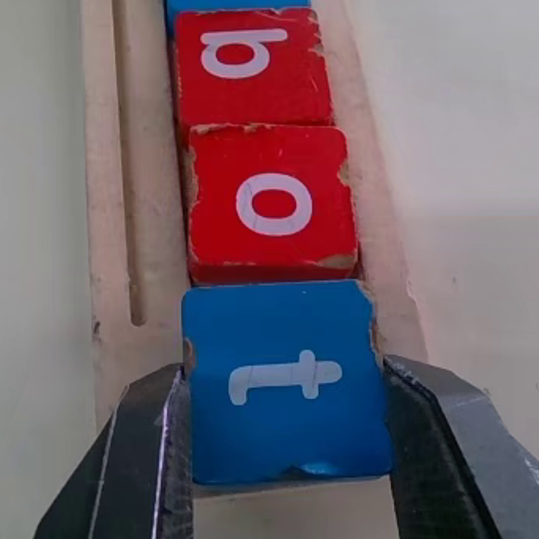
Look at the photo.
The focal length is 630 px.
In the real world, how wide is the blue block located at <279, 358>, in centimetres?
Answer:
I'd put it at 3.0 cm.
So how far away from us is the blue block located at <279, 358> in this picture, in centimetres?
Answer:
Estimated at 9.9 cm.
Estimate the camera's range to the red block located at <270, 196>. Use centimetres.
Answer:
Roughly 11.4 cm from the viewpoint.
